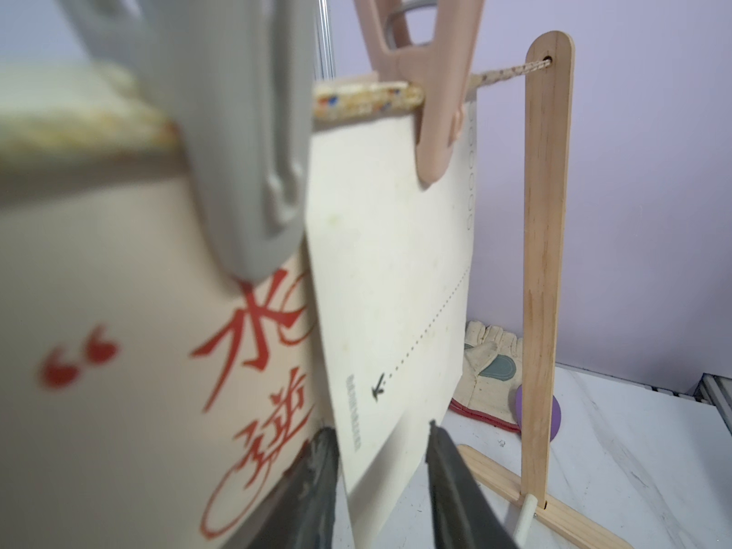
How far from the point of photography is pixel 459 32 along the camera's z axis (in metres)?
0.061

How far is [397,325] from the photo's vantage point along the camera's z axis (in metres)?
0.097

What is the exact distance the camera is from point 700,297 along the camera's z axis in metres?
0.461

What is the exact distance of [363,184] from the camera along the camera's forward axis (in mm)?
68

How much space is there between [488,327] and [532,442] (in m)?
0.360

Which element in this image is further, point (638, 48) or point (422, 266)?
point (638, 48)

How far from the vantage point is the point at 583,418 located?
1.516 feet

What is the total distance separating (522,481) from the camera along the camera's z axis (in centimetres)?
36.1

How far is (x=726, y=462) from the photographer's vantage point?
1.265 feet

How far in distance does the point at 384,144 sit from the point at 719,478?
61.1 centimetres

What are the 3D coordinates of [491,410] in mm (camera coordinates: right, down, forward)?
(203, 205, 486)

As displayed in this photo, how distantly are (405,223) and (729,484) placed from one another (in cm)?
59.4

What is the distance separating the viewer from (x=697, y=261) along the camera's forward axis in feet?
1.456

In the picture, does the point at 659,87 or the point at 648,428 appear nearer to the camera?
the point at 659,87

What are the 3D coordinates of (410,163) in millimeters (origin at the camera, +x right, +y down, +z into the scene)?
(12, -28, 82)

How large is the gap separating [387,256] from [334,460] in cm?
5.3

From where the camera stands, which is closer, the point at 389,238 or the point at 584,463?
the point at 389,238
